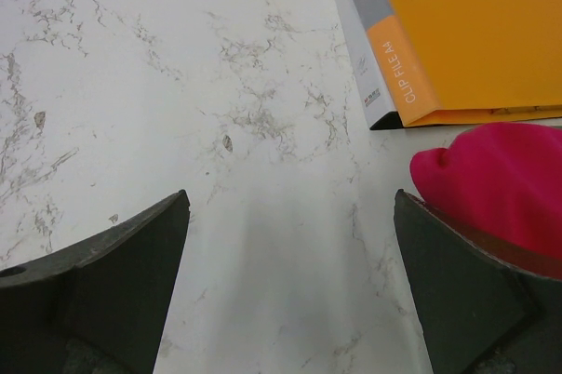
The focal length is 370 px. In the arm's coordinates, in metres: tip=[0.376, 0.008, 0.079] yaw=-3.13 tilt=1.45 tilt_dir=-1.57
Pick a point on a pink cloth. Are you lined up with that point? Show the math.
Pink cloth: at (515, 180)
Spot straight below the gripper: (287, 253)
Error right in the image ≈ 0.077 m
Error up in the image ≈ -0.005 m, after correcting for the viewing angle (in raw pixels, the point is above the landing spot)
Image right, in the arm's axes = (cos(yaw), sin(yaw)) = (cos(-3.13), sin(-3.13)) = (-1.000, -0.012)
Image up, in the arm's axes = (-sin(yaw), cos(yaw)) = (0.012, -1.000)
Move = error right * image right + error up * image up = 0.077 * (-1.000, -0.012) + (-0.005) * (0.012, -1.000) = (-0.077, 0.004) m
Target = tip + move = (0.376, 0.008) + (-0.077, 0.004) = (0.299, 0.012) m
Distance to move = sqrt((-0.077)^2 + 0.004^2) = 0.077 m
Lined up (within 0.02 m)? 0.077 >= 0.02, so no
